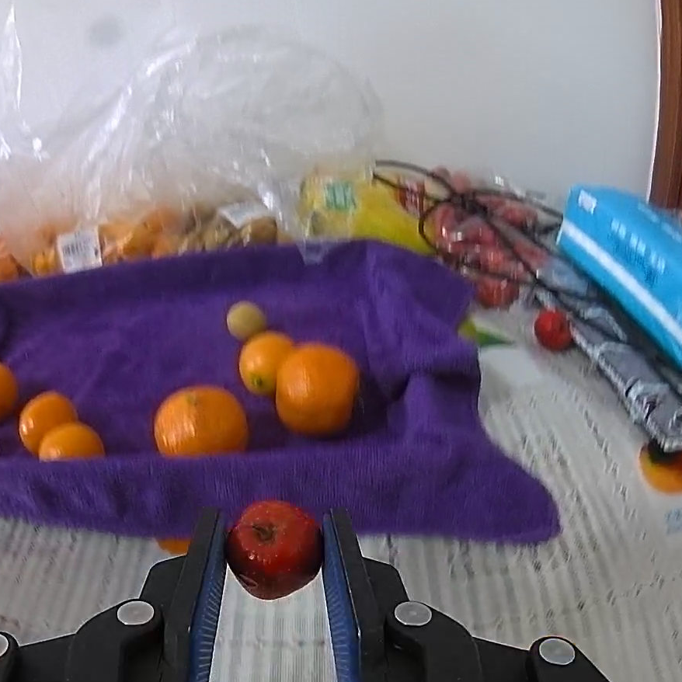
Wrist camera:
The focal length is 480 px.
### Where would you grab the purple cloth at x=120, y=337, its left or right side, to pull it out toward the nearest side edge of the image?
left

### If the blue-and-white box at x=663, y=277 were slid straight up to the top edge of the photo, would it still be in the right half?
yes

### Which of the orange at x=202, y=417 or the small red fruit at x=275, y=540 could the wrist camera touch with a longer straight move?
the orange

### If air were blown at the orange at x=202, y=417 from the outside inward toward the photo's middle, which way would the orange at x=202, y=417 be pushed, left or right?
right

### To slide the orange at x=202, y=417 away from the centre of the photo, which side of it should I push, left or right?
right

